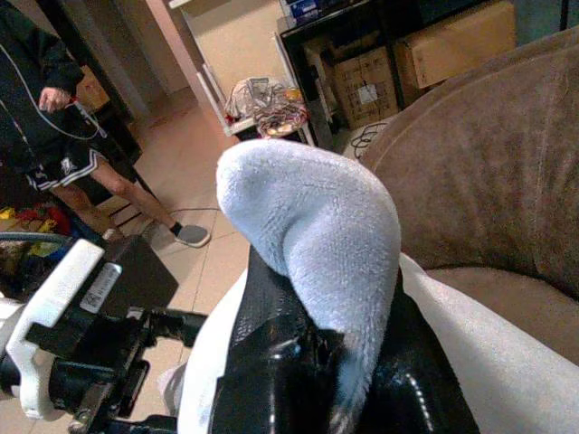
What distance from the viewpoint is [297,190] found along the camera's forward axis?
62 millimetres

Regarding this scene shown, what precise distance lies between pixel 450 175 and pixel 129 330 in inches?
20.88

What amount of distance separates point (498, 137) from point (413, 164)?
0.423 ft

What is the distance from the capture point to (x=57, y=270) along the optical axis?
0.557 ft

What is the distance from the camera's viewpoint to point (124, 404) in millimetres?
229

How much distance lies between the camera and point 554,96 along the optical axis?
1.642 ft

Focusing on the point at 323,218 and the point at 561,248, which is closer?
the point at 323,218

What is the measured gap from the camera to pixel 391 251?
64 mm

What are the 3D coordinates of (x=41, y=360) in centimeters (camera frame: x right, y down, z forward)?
(-12.0, 7.1, 17.6)

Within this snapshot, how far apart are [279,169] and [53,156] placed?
1741mm

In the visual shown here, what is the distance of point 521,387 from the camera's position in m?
0.094

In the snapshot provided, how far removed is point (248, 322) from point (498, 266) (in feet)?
2.255

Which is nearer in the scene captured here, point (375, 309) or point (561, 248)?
point (375, 309)

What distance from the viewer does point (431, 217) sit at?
63.9 centimetres

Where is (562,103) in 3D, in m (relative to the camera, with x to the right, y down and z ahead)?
(0.367, -0.147, 0.493)

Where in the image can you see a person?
(54,118)

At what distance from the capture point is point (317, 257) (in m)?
0.060

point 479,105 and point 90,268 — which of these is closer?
point 90,268
